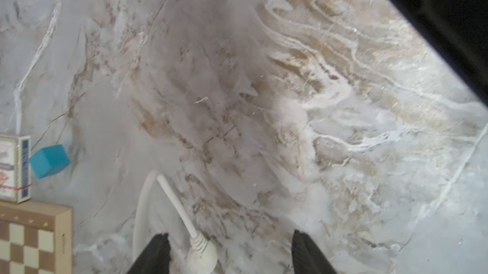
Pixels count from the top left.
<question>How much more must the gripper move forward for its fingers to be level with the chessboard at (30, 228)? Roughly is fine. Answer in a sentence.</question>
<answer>In the gripper's forward direction, the gap from the tips to the chessboard at (30, 228) measures 170 mm.</answer>
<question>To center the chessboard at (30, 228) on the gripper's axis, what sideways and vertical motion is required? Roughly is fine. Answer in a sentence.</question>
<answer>The in-plane displacement from the gripper axis to the chessboard at (30, 228) amounts to 268 mm to the left and 205 mm down.</answer>
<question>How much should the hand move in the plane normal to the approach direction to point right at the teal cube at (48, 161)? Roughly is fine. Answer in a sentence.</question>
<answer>To line the gripper up with the teal cube at (48, 161) in its own frame, it should move 237 mm to the left and 125 mm down.</answer>
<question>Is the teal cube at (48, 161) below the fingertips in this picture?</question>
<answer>No.</answer>
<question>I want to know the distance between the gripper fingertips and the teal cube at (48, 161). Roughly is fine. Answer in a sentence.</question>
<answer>The teal cube at (48, 161) sits 334 mm from the gripper's fingertips.</answer>
